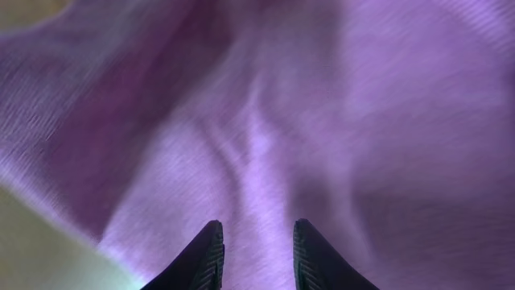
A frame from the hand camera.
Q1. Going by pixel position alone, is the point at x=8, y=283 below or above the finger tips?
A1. The point at x=8, y=283 appears below the finger tips in the photo.

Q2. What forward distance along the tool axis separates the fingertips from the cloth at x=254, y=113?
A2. I'd say 69mm.

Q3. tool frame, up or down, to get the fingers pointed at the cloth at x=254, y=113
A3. Move the gripper up.

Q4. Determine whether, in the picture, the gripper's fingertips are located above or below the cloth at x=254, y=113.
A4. In the picture, the gripper's fingertips are below the cloth at x=254, y=113.

